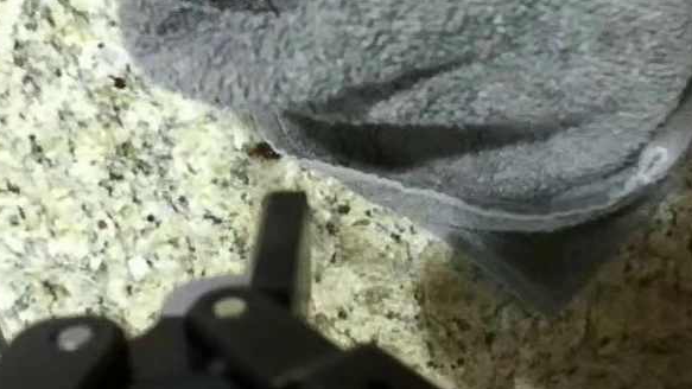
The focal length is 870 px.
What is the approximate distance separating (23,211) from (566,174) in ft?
0.779

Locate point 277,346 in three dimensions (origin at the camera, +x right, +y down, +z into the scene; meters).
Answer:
(-0.008, 0.019, 0.110)

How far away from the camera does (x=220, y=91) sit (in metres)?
0.197

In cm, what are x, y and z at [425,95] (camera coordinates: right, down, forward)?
(1.9, -2.4, 20.8)

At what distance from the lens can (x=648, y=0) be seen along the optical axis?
18.8cm

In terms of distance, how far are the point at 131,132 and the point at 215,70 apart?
0.598ft

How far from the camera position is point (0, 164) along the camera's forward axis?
0.365 m

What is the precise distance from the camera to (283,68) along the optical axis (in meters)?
0.189

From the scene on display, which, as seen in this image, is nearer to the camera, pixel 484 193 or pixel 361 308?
pixel 484 193

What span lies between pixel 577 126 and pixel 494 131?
0.071ft

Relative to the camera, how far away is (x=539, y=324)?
43.4 cm

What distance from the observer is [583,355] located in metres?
0.444

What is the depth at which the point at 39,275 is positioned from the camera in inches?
15.12

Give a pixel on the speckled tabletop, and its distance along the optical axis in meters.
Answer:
[62,69], 0.354 meters

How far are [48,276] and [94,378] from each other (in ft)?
0.978

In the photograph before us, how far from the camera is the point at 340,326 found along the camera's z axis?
0.417 metres

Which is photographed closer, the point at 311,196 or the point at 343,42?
the point at 343,42

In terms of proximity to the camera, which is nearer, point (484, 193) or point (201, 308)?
point (201, 308)
